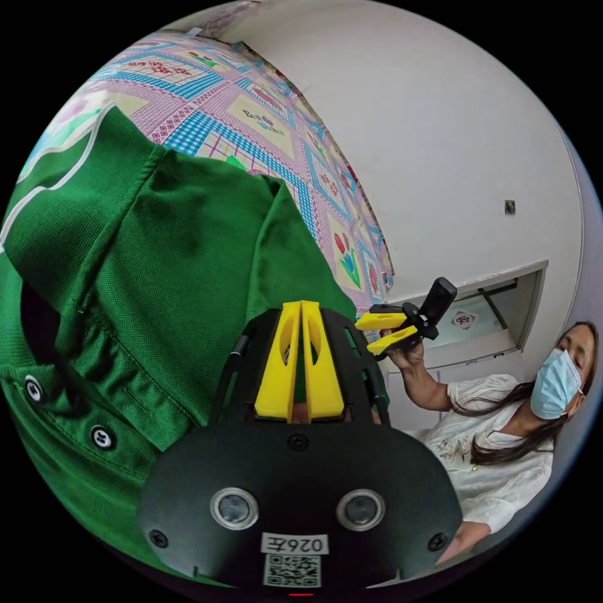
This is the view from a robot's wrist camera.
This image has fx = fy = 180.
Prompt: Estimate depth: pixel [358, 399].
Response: about 6.5 cm

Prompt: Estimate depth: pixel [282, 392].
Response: about 6.8 cm

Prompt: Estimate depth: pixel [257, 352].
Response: about 8.3 cm

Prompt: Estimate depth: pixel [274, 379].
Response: about 7.2 cm

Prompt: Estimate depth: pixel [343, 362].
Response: about 8.0 cm

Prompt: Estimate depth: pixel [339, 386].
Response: about 7.1 cm

